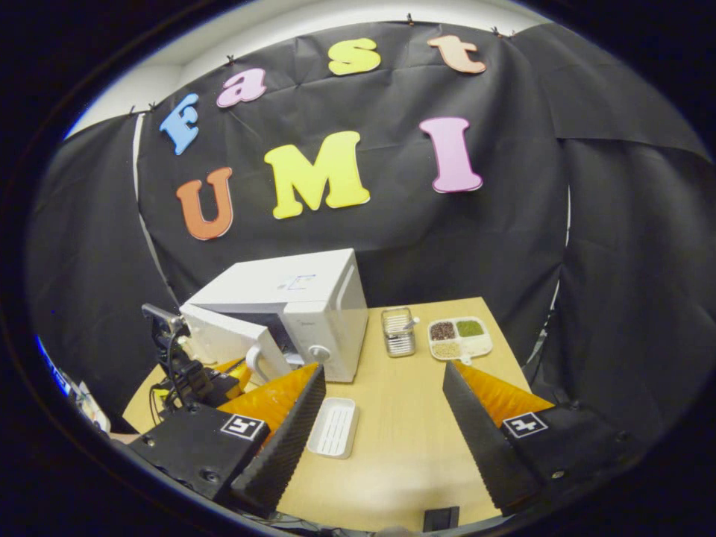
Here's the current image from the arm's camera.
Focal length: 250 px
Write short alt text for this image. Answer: Fisheye view from a gripper over a table with an open white microwave and trays, below large colourful letters reading "Fast UMI".
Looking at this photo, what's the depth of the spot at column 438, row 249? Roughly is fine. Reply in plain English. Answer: Its depth is about 791 millimetres.
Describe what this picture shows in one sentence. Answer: A gripper with black and orange fingers faces a wooden table holding a white microwave with its door open, an empty white tray, a metal wire container and a divided dish of grains or beans, in front of a black cloth hung with colourful letters.
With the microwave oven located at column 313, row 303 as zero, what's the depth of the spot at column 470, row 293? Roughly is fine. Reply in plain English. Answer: The gap is 408 millimetres.
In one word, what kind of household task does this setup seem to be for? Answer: Cooking
